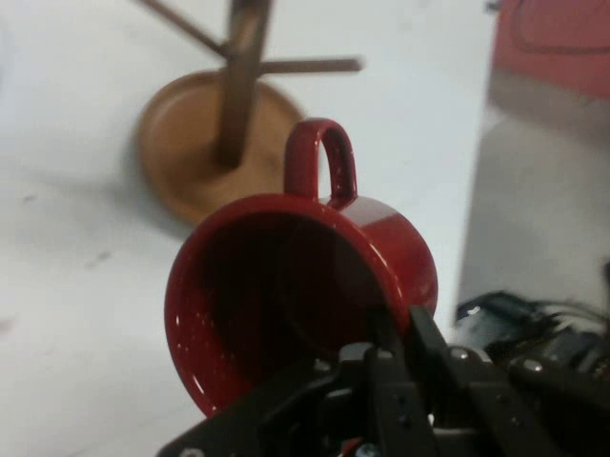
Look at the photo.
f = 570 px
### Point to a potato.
not in view

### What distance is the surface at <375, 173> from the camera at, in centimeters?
49.7 centimetres

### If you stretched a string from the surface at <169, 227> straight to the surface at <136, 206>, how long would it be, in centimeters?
3.0 centimetres

